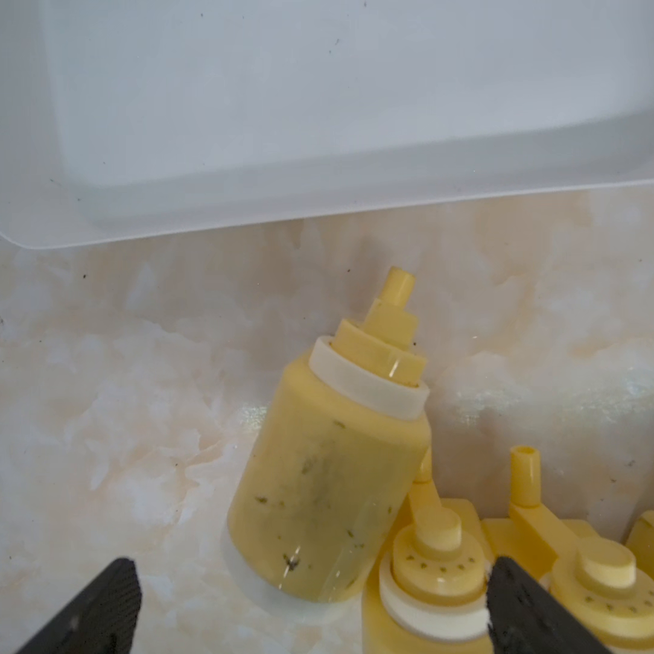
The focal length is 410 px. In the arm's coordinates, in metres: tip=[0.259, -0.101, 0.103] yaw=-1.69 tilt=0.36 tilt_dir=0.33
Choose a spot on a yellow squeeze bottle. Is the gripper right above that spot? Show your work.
Yellow squeeze bottle: pixel (324, 488)
Where the gripper would land: (320, 560)
Gap right in the picture: about 0.001 m
Gap up in the picture: about 0.018 m
Picture right, in the arm's axes = (cos(yaw), sin(yaw)) = (cos(-1.69), sin(-1.69)) = (-0.119, -0.993)
Picture up, in the arm's axes = (-sin(yaw), cos(yaw)) = (0.993, -0.119)
Move = gap right * picture right + gap up * picture up = 0.001 * (-0.119, -0.993) + 0.018 * (0.993, -0.119) = (0.018, -0.003) m
Goal = tip + move = (0.259, -0.101) + (0.018, -0.003) = (0.277, -0.104) m
Distance to move = sqrt(0.018^2 + (-0.003)^2) = 0.018 m
Lined up (within 0.02 m)? 0.018 < 0.02, so yes
